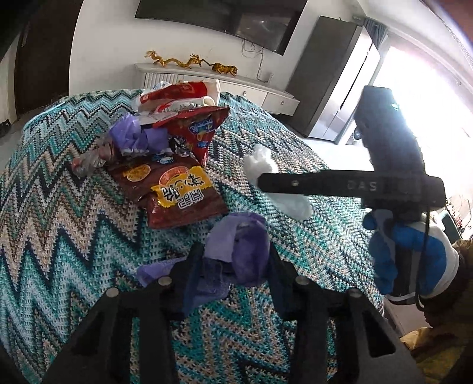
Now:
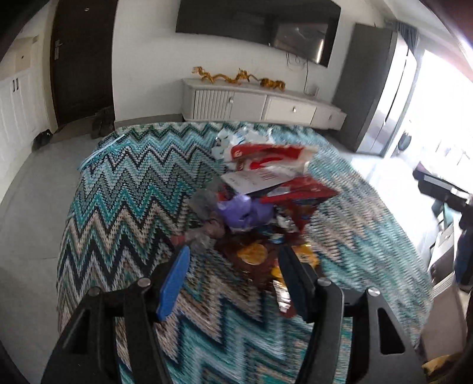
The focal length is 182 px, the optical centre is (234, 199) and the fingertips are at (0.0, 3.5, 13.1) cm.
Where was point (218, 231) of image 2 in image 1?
[108, 152]
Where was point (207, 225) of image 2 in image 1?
[100, 148]
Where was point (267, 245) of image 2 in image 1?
[153, 165]
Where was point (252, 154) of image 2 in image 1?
[161, 99]
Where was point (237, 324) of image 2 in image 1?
[108, 241]
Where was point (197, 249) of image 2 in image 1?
[88, 169]
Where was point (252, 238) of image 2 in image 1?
[141, 160]
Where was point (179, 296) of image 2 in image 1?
[64, 211]
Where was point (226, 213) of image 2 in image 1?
[113, 131]
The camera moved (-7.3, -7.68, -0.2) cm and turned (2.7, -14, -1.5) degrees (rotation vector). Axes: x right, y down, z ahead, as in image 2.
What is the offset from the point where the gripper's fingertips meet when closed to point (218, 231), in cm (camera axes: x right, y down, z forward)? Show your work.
Same point in image 1: (108, 152)
Lens distortion: too large to triangulate
Depth: about 18.3 cm
Right of the camera = (x - centre x) * depth / focal length = (218 - 234) * 18.3 / 182 = -1.6 cm
Down from the camera = (y - centre y) * depth / focal length = (231 - 199) * 18.3 / 182 = 3.2 cm
Offset = (right, down, depth) - fingertips = (-1.6, 3.2, 18.3) - (0.0, 3.5, 13.1) = (-1.6, -0.3, 5.2) cm
Between the fingers? no
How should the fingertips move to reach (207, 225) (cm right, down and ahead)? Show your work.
Same point in image 1: (100, 148)
Lens distortion: too large to triangulate
Depth: about 18.3 cm
Right of the camera = (x - centre x) * depth / focal length = (207 - 234) * 18.3 / 182 = -2.7 cm
Down from the camera = (y - centre y) * depth / focal length = (225 - 199) * 18.3 / 182 = 2.6 cm
Offset = (right, down, depth) - fingertips = (-2.7, 2.6, 18.3) - (0.0, 3.5, 13.1) = (-2.7, -0.9, 5.2) cm
Between the fingers? no
